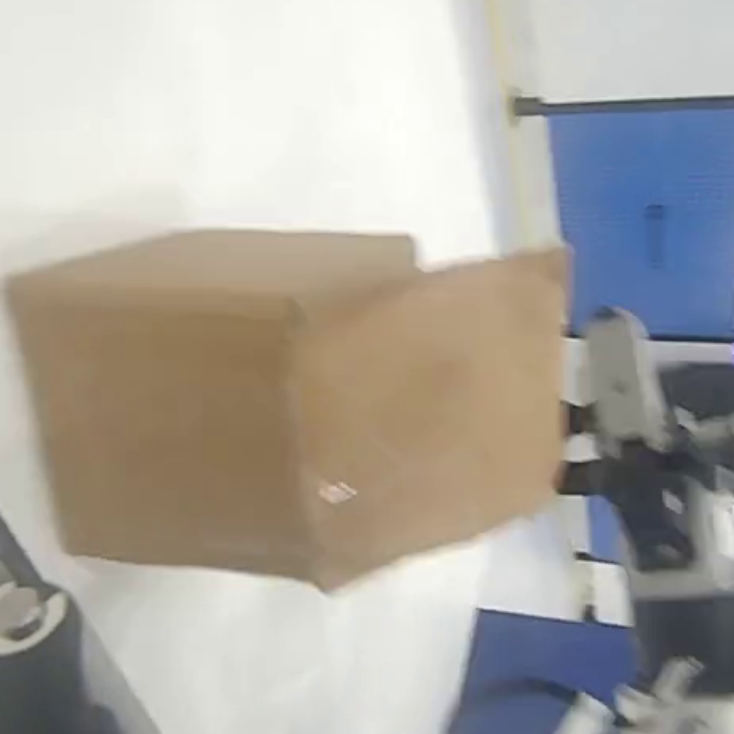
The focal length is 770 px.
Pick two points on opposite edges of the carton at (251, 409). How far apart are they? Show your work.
True size: about 14.2 cm
Opposite edges: (30, 403), (563, 418)
Size in the image = sqrt((563 - 30)^2 + (418 - 403)^2) = 533 px
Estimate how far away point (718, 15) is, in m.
2.895
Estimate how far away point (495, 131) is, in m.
3.168
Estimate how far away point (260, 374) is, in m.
0.165
